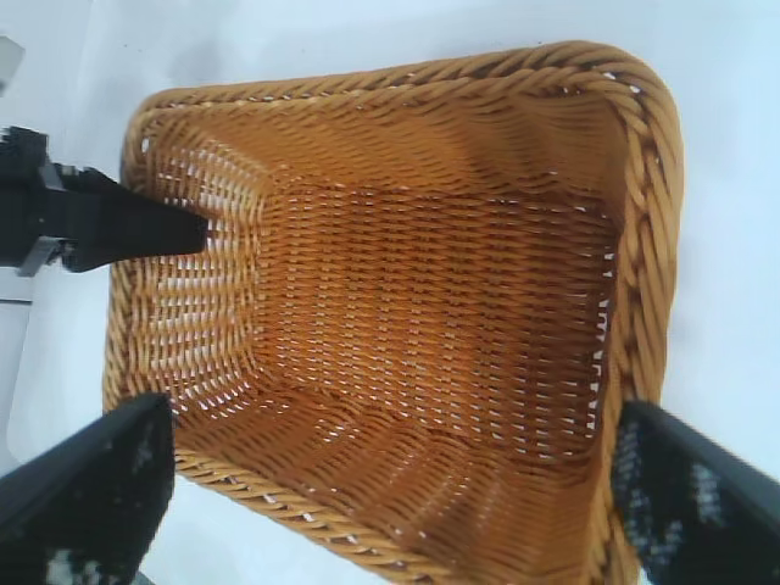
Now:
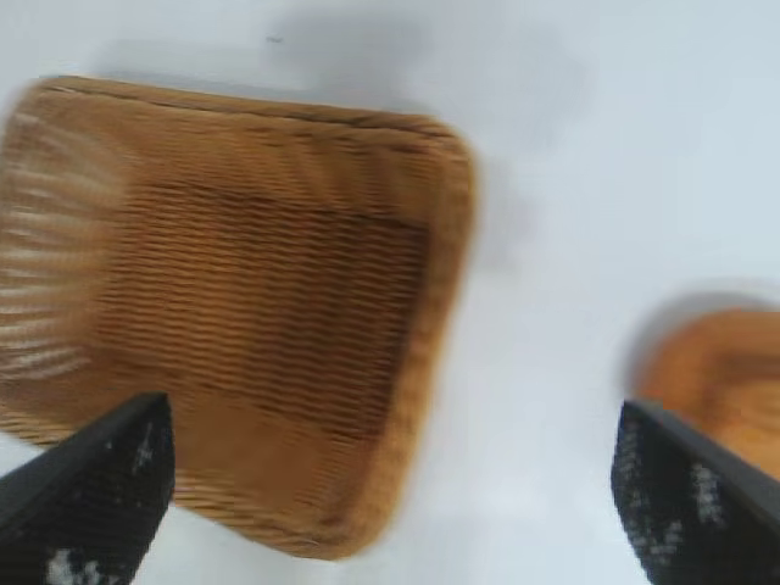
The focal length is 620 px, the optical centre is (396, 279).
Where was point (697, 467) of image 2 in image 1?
on the gripper
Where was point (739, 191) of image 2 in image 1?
out of view
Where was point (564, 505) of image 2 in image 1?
out of view
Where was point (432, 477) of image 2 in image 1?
hidden
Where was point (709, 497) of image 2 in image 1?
on the gripper
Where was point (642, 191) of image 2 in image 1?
out of view
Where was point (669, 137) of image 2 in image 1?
out of view
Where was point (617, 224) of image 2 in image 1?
out of view
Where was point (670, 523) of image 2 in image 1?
on the gripper
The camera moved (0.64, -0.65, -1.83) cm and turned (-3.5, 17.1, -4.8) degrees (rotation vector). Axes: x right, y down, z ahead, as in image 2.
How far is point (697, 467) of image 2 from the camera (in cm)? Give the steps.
Same point in image 1: it moves with the camera, so can't triangulate
Depth by eye ≈ 9.3 cm
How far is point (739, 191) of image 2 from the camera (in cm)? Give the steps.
Same point in image 1: out of view, so can't triangulate
Depth by eye ≈ 29.6 cm
